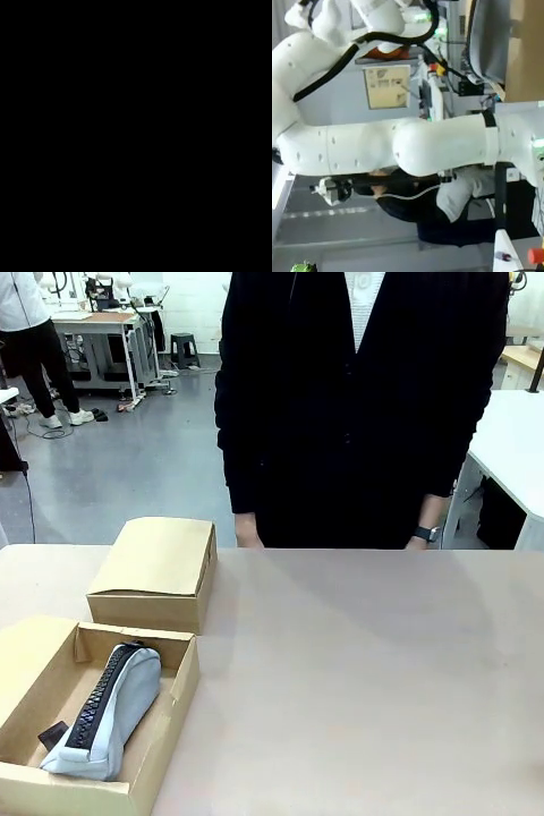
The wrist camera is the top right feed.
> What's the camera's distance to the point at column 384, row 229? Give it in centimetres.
Estimated at 387.9cm.
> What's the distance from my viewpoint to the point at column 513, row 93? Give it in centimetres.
61.1cm from the camera.
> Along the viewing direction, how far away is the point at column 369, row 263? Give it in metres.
3.566m, roughly.
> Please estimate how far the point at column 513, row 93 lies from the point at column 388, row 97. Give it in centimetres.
299.2cm or so.
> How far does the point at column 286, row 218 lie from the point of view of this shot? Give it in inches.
Looks like 161.7in.
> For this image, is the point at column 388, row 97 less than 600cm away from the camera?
Yep
